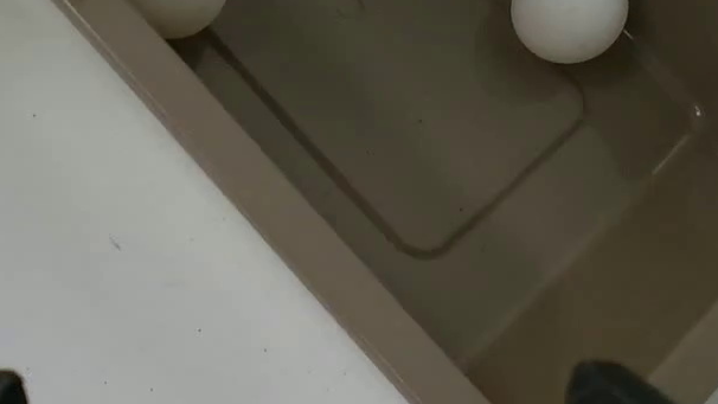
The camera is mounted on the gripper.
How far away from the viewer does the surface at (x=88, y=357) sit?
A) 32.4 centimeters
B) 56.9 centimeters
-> A
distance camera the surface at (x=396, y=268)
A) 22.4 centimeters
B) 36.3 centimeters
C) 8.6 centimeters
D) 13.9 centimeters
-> B
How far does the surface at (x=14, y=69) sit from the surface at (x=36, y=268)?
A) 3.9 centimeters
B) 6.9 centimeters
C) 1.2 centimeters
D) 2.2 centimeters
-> B
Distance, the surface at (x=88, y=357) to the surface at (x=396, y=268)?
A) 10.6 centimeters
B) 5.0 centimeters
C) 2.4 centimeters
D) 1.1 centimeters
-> A
